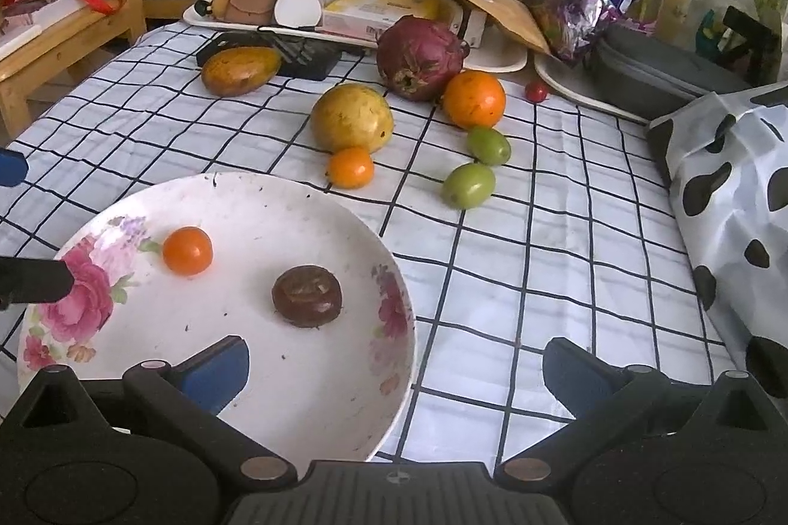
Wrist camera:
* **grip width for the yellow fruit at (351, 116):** 59 mm
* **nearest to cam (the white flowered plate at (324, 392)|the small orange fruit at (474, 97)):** the white flowered plate
